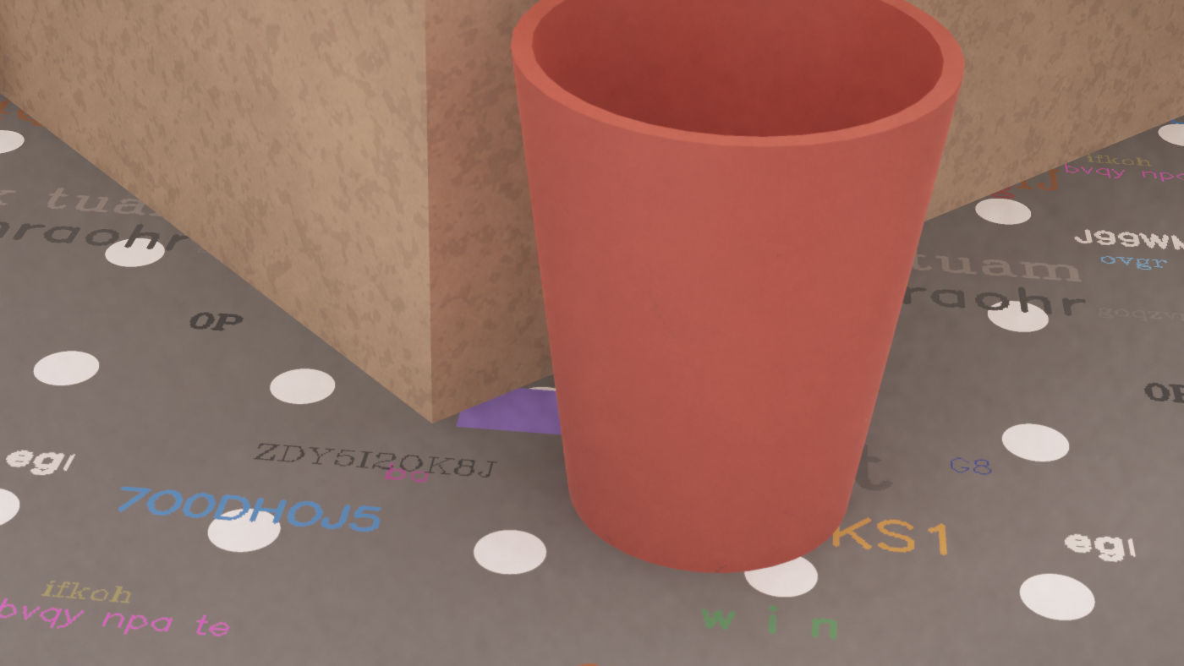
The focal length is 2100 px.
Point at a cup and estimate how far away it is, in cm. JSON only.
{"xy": [726, 253], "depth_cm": 28.9}
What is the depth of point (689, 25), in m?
0.335
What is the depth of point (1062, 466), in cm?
35.5
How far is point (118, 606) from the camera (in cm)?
31.7
